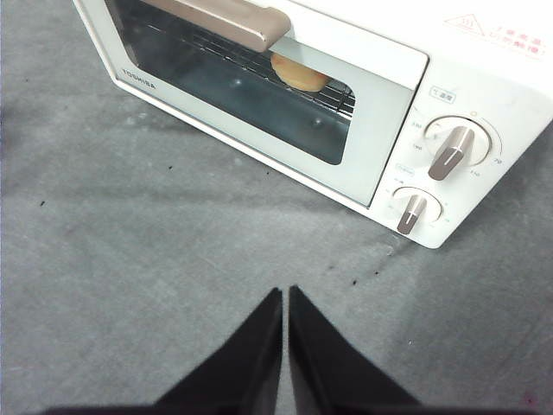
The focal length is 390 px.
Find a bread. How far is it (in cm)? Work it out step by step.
Location: (308, 77)
Edge pixels: (271, 64), (322, 87)
Size in pixels = √((322 - 271)² + (87 - 64)²) = 56 px
Physical size ≈ 4.2 cm
Distance from the camera = focal length · physical size / size in pixels = 390 · 4.2 / 56 = 29.2 cm
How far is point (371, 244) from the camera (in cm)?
36.1
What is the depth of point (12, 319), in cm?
32.4
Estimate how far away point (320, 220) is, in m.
0.372
